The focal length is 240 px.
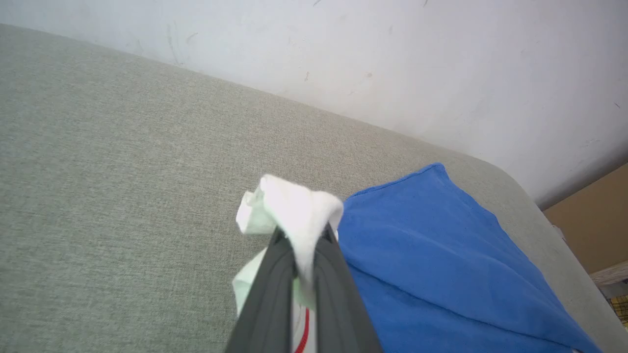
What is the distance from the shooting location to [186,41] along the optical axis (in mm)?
453

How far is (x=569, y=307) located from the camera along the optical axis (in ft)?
0.985

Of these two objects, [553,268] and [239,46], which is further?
[239,46]

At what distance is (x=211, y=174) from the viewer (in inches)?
9.18

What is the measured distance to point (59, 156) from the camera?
7.65 inches

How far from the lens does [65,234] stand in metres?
0.160

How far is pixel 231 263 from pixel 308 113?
0.263 m

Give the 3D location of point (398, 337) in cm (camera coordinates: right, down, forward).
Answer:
(6.9, 13.6, 19.3)

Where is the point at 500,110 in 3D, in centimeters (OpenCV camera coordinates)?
(47.1, -14.8, 59.7)

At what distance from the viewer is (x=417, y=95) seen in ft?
1.833

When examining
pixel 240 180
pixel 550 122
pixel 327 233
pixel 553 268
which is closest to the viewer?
pixel 327 233

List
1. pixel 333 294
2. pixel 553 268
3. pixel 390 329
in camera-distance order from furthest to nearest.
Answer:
pixel 553 268, pixel 390 329, pixel 333 294

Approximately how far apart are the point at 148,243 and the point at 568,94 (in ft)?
2.894

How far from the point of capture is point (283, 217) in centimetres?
8.1

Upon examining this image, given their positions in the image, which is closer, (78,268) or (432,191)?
(78,268)

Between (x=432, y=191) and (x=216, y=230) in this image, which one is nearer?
(x=216, y=230)

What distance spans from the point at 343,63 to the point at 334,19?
8.4 centimetres

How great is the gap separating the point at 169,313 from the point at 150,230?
62 mm

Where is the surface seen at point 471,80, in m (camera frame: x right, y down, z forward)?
(0.354, -0.198, 0.535)

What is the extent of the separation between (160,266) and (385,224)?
20.5cm

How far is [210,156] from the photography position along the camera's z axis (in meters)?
0.250

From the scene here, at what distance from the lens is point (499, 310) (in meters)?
0.237

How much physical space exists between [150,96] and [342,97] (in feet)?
1.247
